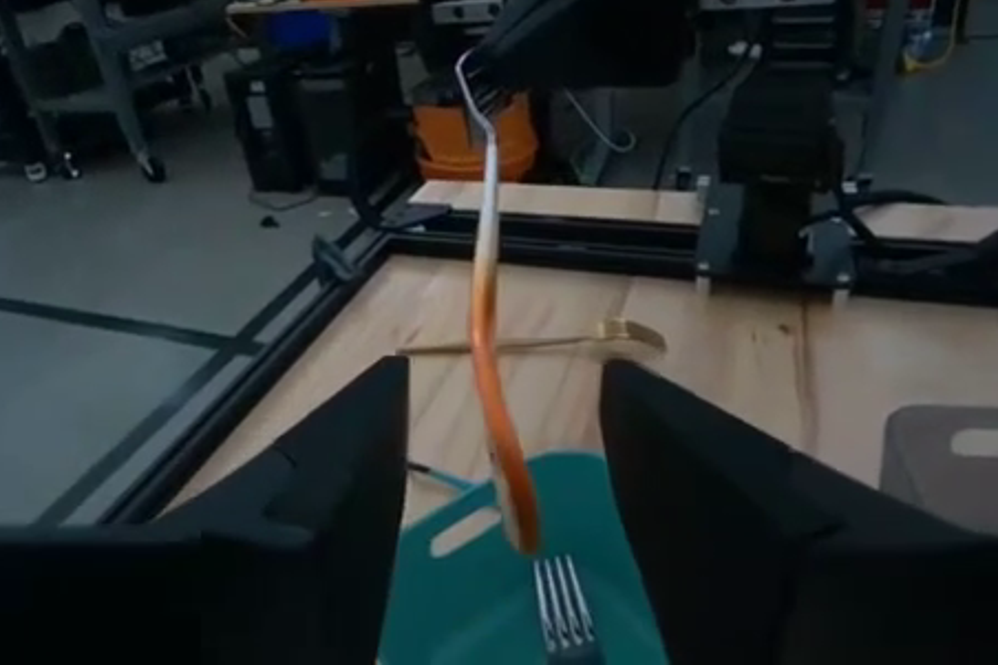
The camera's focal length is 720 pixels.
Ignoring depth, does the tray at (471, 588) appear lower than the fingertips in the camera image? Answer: yes
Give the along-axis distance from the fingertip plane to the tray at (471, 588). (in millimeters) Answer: approximately 196 millimeters
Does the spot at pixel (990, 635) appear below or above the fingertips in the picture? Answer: below
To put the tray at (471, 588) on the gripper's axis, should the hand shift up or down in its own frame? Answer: down
